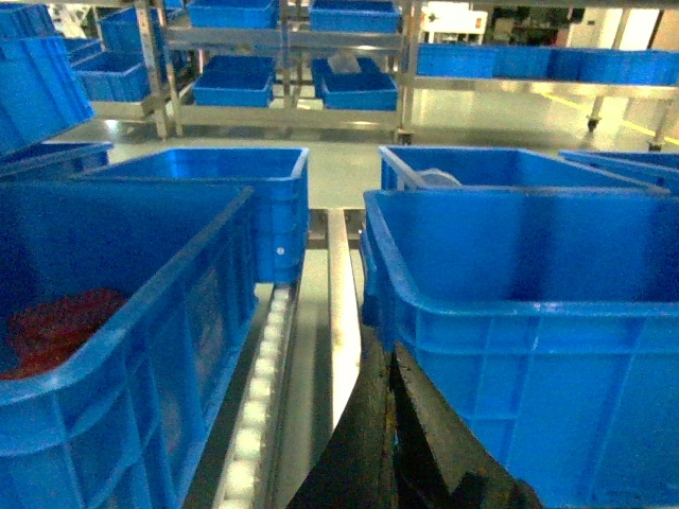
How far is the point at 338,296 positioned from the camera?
0.583 metres

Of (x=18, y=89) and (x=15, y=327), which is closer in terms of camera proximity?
(x=15, y=327)

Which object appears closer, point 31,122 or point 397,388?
point 397,388

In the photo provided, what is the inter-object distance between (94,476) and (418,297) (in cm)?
18.6

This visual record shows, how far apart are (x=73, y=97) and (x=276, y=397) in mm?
798

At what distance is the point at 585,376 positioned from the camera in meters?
0.263

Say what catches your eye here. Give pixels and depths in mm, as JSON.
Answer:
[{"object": "box", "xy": [530, 318], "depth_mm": 242}]

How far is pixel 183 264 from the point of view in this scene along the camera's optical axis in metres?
0.297

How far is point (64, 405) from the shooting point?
0.179m

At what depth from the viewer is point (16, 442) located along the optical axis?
176 mm

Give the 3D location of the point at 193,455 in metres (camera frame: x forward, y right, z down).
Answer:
(0.329, -0.120, 0.148)

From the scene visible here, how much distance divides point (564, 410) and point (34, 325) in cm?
52.9

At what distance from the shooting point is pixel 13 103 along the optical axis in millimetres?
710

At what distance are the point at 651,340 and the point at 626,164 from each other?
68.5 centimetres

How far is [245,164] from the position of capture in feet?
3.186

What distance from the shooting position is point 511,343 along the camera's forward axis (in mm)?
248

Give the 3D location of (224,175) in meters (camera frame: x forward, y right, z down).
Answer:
(0.966, -0.283, -0.201)

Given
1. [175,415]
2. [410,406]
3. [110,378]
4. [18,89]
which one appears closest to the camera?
[410,406]
